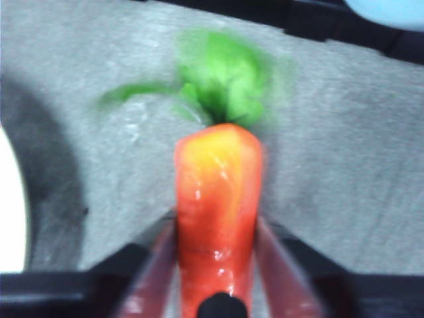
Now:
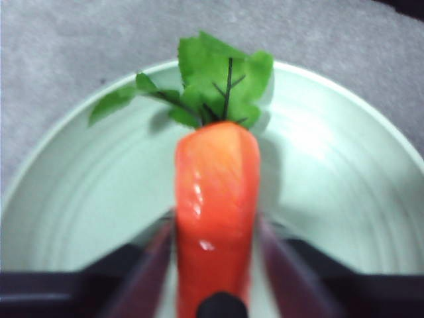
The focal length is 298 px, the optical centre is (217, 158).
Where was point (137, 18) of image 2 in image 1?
out of view
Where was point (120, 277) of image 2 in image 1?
on the gripper
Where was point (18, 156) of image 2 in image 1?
out of view
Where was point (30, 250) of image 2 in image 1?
out of view
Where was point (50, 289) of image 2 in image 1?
on the gripper
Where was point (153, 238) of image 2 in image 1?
on the gripper
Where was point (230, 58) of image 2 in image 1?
moved
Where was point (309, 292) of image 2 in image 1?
on the gripper
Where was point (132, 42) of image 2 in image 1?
out of view
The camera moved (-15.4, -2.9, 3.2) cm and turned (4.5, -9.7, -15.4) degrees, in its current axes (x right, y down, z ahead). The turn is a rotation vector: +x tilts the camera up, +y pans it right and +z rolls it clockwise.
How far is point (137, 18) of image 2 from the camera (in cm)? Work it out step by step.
Match in image 1: out of view, so can't triangulate
Estimated depth ~ 20.3 cm
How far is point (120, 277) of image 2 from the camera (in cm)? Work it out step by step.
Match in image 1: it moves with the camera, so can't triangulate
Estimated depth ~ 7.6 cm
